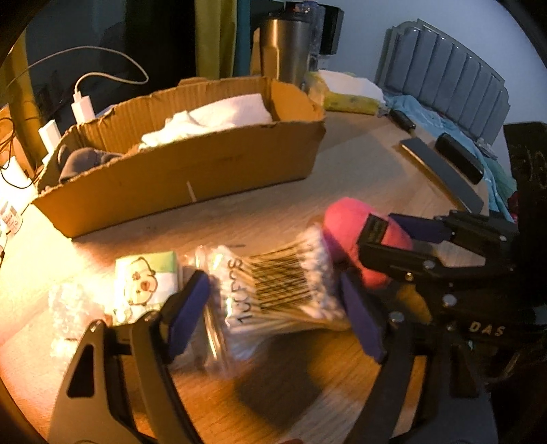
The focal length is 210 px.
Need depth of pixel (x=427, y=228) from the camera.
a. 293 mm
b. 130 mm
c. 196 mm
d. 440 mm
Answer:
b
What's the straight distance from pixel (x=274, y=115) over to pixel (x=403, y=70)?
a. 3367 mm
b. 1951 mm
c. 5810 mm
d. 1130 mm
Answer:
b
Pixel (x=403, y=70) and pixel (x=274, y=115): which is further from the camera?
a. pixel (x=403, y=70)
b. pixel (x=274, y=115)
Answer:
a
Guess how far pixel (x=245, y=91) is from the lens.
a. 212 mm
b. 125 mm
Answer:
a
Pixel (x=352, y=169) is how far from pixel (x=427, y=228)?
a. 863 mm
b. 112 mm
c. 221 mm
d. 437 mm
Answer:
b
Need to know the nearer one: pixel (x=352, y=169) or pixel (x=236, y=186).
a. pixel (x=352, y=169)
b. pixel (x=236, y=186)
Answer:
b
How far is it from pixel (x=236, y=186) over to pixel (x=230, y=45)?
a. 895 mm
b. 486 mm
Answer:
a
